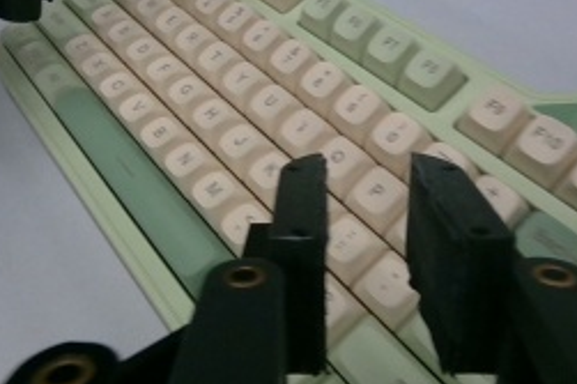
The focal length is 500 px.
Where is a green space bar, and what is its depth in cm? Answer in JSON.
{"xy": [189, 249], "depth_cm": 16.4}
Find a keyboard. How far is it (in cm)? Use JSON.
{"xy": [208, 65], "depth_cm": 20.7}
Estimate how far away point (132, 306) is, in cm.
18.6
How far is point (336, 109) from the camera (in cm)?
17.9
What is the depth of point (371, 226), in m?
0.159
